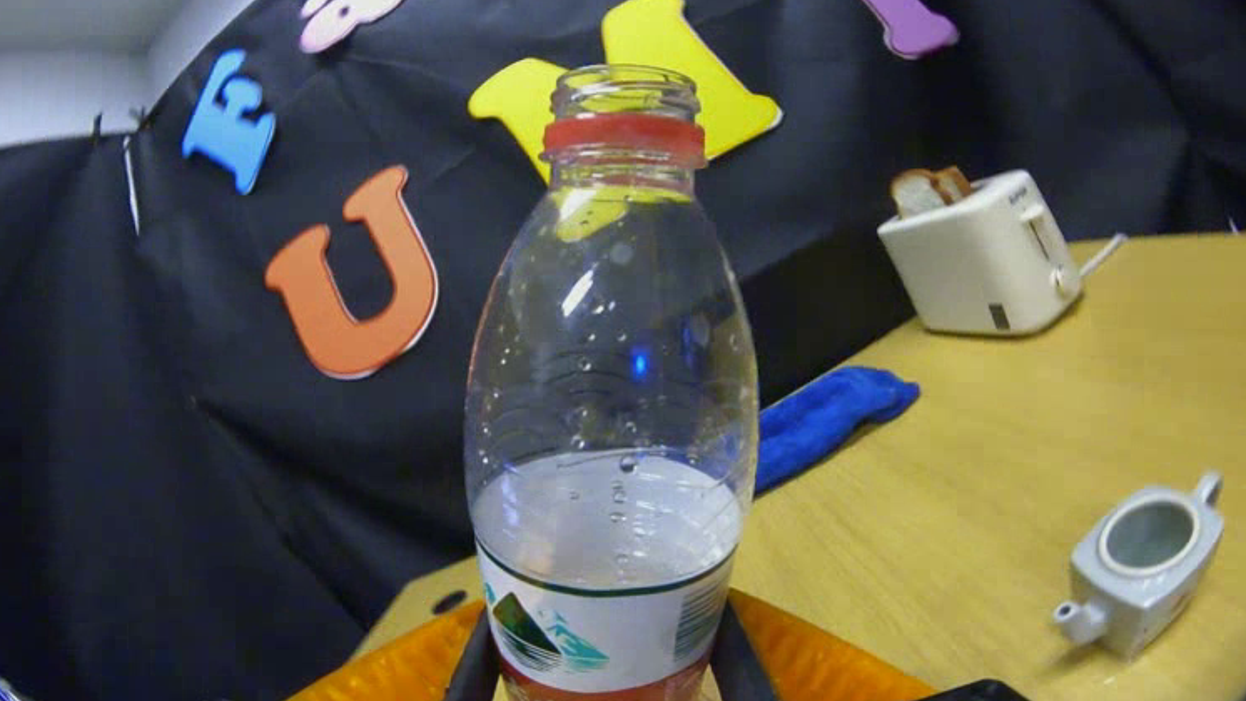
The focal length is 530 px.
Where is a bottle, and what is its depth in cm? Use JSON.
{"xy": [613, 366], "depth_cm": 8.6}
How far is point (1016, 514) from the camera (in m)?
0.211
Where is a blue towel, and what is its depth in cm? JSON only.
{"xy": [857, 396], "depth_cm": 43.3}
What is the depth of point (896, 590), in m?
0.220
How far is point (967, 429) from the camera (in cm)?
31.5
